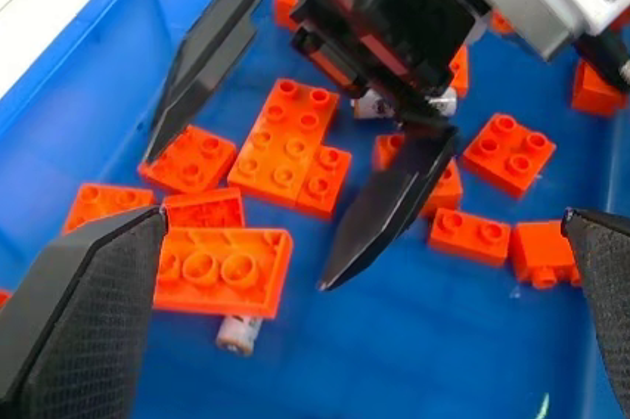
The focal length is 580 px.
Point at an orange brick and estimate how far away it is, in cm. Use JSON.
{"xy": [216, 272], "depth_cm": 19.6}
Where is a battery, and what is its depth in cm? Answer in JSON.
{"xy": [239, 331], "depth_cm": 19.4}
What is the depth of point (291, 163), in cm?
23.8
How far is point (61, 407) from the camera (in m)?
0.06
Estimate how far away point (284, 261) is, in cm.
19.7
